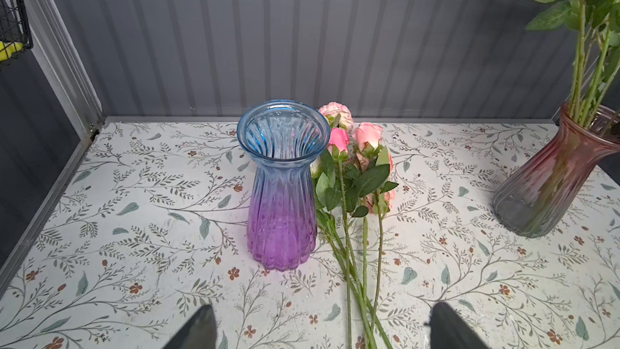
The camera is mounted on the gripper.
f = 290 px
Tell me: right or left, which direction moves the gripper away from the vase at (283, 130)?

right

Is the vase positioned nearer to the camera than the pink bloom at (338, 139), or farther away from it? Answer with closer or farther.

closer

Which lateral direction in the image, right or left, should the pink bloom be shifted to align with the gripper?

left

